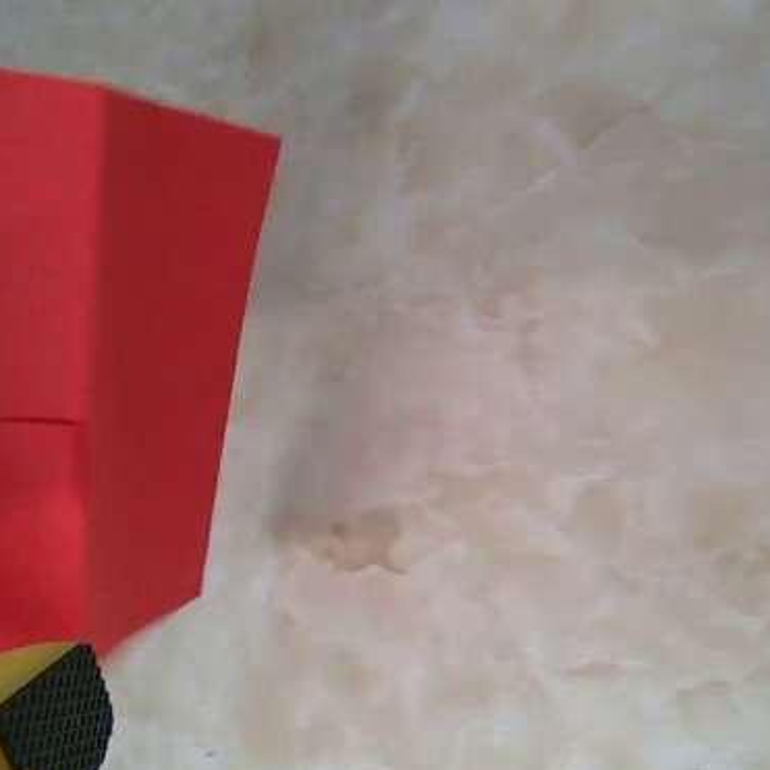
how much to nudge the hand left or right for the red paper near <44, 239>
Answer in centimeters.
12.5 centimeters left

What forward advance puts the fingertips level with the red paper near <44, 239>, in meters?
0.152 meters

